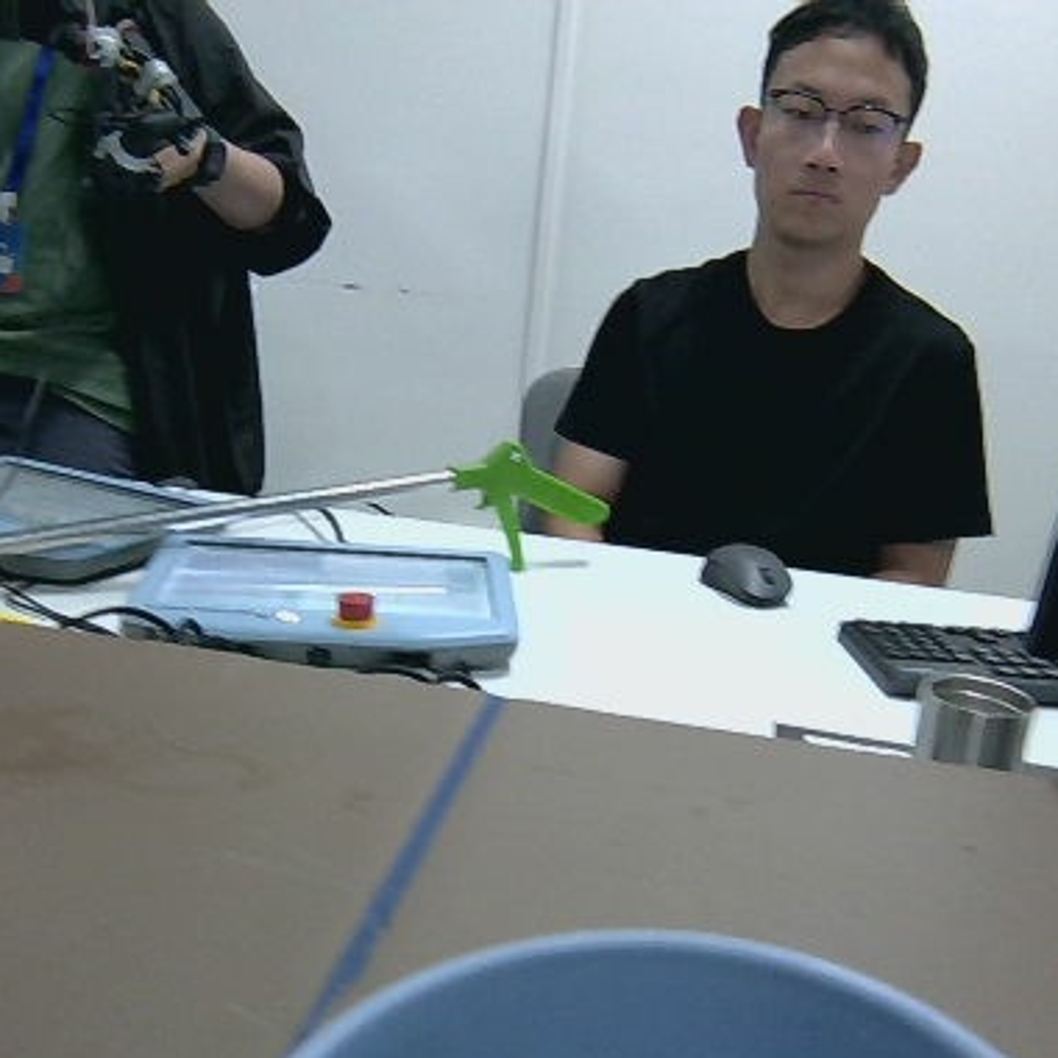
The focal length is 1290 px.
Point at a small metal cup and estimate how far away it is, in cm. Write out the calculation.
Location: (970, 716)
Edges: (920, 712), (1027, 730)
Apparent span = sqrt((1027 - 920)**2 + (730 - 712)**2) = 109 px
Physical span ~ 5.2 cm
Distance from the camera = focal length * physical span / apparent span = 1290 * 5.2 / 109 = 61.5 cm
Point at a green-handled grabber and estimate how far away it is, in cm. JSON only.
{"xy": [505, 480], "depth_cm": 119.0}
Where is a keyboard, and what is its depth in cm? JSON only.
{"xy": [895, 652], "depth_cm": 104.7}
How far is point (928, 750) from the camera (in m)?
0.664
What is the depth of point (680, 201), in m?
2.385
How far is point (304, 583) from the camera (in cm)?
104.5
